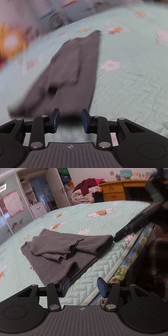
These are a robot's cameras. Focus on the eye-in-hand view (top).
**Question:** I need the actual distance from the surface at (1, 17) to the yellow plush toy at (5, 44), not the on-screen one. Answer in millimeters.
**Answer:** 892 millimeters.

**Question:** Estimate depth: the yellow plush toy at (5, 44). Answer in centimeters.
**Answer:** 119.9 centimeters.

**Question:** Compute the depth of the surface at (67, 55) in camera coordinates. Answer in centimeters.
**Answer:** 38.6 centimeters.

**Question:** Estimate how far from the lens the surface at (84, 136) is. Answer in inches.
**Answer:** 6.6 inches.

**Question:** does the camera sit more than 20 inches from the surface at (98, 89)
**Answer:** No.

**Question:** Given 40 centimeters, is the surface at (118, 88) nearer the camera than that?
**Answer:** Yes.

